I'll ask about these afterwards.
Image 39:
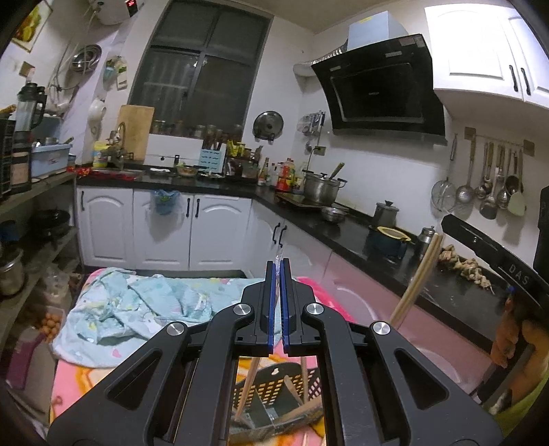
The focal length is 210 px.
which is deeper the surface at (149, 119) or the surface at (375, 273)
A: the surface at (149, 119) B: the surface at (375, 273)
A
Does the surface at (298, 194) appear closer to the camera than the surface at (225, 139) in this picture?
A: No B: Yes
B
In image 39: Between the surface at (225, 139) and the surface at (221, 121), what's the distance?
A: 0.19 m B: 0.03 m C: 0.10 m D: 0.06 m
A
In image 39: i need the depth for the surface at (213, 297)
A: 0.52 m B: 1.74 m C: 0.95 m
A
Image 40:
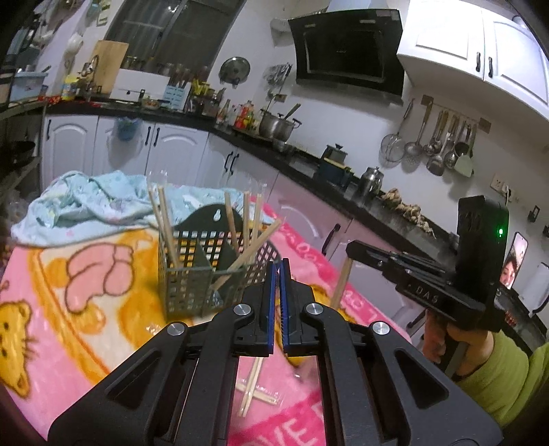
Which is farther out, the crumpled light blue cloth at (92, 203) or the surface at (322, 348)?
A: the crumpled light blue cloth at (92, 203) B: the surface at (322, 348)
A
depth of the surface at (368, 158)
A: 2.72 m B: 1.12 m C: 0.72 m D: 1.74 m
B
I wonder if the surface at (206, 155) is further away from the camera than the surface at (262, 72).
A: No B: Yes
A
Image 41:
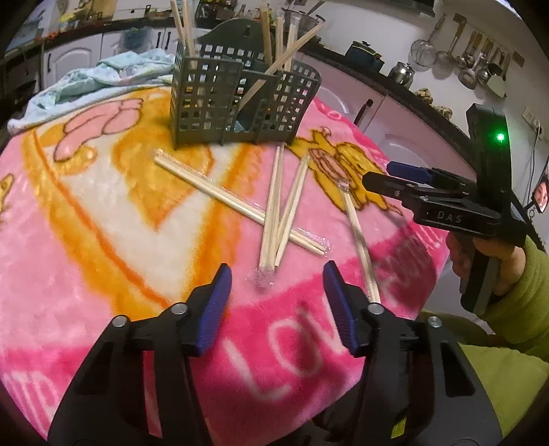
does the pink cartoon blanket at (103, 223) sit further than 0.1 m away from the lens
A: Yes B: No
A
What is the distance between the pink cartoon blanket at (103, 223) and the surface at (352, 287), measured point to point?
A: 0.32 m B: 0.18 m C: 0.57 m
B
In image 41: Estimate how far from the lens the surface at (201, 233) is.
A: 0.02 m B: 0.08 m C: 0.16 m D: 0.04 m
C
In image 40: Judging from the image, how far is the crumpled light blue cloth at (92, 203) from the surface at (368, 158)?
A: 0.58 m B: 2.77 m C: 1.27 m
C
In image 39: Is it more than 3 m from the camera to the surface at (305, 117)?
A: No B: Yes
A
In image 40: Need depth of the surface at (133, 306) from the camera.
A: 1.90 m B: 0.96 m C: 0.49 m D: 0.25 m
D
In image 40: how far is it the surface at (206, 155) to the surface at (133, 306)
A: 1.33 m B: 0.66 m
A
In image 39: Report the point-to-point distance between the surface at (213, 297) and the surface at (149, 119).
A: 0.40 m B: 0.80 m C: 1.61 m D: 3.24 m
C
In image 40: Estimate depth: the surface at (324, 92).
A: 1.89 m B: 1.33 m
B
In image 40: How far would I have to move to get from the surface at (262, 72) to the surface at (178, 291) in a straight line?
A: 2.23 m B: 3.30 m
A
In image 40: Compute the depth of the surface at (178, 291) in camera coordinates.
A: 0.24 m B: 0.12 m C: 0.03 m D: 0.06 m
A
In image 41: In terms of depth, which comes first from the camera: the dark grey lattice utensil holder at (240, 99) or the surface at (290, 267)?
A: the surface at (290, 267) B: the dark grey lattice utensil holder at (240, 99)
A
